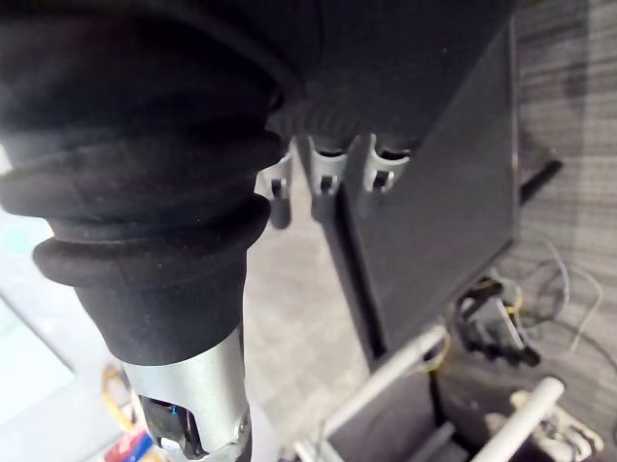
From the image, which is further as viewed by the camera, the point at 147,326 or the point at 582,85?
the point at 582,85

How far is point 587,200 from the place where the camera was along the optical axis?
1.978ft

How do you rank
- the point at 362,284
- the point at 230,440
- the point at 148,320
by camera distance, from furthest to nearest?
the point at 362,284, the point at 230,440, the point at 148,320

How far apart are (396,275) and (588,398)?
36.72 inches

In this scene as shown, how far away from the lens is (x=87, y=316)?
1.894 ft

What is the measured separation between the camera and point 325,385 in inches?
39.58

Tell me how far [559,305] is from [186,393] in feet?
3.195

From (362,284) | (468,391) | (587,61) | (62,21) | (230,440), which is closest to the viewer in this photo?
(62,21)

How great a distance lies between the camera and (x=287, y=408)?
0.932 meters

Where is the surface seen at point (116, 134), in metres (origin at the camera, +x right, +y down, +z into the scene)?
(-0.027, -0.014, 0.040)

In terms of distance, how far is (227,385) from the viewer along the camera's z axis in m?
0.077

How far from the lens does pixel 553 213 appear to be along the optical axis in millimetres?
667

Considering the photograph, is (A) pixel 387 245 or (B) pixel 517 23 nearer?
(A) pixel 387 245

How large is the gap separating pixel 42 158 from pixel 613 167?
2.594 ft

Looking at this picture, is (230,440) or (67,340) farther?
(67,340)

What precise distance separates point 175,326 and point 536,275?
946 millimetres

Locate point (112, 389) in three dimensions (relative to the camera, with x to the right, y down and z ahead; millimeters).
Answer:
(-442, 357, 629)

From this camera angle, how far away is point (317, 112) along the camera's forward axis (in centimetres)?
7.1

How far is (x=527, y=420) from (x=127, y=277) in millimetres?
1119

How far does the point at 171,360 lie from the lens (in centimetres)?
6.7

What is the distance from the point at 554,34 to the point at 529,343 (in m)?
0.807

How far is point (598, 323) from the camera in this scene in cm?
69.8

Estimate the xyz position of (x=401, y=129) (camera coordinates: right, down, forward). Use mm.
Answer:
(25, -27, 80)
